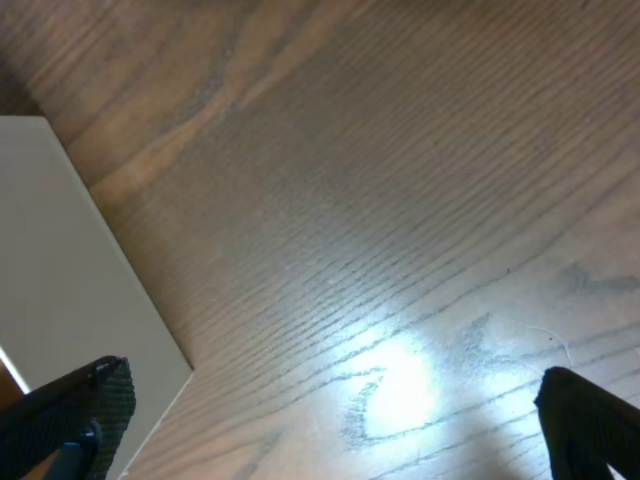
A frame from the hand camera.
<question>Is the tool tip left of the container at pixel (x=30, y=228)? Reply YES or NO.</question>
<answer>NO</answer>
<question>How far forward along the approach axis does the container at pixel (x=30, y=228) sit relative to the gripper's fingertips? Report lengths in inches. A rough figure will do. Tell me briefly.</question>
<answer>Something like 5 inches.</answer>
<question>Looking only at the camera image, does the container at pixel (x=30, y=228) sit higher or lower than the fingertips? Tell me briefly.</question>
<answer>In the camera image, the container at pixel (x=30, y=228) appears higher than the fingertips.</answer>
